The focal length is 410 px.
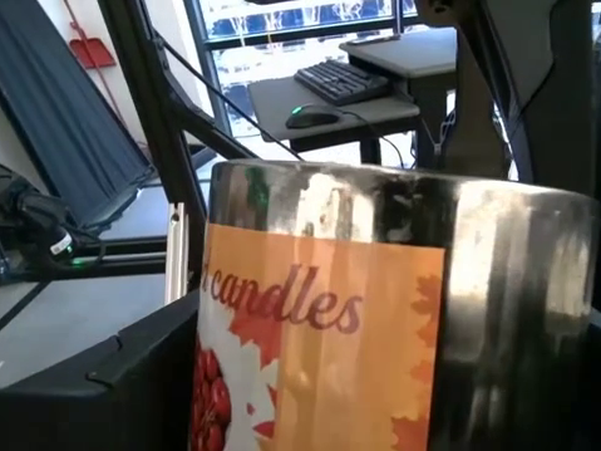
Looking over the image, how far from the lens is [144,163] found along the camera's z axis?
3.30 m

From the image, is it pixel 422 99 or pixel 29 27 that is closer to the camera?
pixel 422 99

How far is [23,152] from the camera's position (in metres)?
2.33

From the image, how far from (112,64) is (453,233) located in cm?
349.4

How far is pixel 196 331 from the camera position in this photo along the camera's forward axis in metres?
0.08

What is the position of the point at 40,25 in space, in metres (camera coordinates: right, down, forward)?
(-1.471, -1.136, 2.430)

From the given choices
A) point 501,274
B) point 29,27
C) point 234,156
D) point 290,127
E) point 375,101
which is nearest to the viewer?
point 501,274

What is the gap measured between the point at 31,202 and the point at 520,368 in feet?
2.10

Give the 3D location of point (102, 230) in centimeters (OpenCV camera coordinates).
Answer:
(-125.2, 3.2, 269.3)

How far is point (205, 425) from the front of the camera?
0.07 metres

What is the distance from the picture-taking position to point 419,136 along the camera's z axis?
928 mm

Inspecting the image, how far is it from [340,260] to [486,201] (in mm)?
22

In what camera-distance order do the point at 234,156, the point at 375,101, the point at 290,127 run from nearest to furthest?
1. the point at 234,156
2. the point at 290,127
3. the point at 375,101

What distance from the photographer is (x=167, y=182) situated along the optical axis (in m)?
0.52

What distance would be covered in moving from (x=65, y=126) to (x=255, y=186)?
2872 millimetres

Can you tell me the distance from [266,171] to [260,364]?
1.17 inches

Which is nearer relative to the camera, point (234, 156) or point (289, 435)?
point (289, 435)

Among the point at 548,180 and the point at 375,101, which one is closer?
the point at 548,180

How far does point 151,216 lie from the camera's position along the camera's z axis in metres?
2.77

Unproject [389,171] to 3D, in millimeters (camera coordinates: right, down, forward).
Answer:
(13, -8, 57)

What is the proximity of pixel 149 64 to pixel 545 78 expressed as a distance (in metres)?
0.45

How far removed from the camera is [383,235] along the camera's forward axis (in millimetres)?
57

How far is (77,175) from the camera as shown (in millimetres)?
2566
